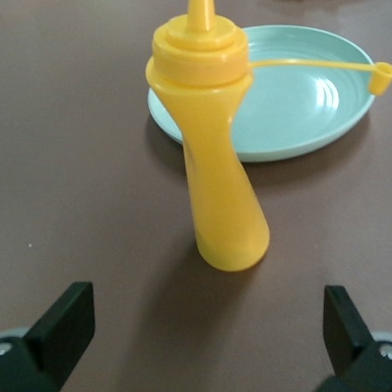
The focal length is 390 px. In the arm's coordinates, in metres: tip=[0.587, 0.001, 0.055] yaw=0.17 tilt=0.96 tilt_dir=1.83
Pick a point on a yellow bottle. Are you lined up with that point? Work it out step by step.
Yellow bottle: at (210, 149)
Going straight down, the gripper lands at: (232, 348)
Error right in the image ~ 0.006 m (measured parallel to the ground, though from here the point appears left of the landing spot)
Error up in the image ~ 0.042 m
Image right, in the arm's axes = (cos(yaw), sin(yaw)) = (cos(0.17), sin(0.17)) = (0.986, 0.169)
Image up, in the arm's axes = (-sin(yaw), cos(yaw)) = (-0.169, 0.986)
Move = error right * image right + error up * image up = 0.006 * (0.986, 0.169) + 0.042 * (-0.169, 0.986) = (-0.001, 0.042) m
New position = tip + move = (0.587, 0.001) + (-0.001, 0.042) = (0.586, 0.043) m
Distance to move = sqrt((-0.001)**2 + 0.042**2) = 0.042 m
Lined up (within 0.02 m)? 0.042 >= 0.02, so no
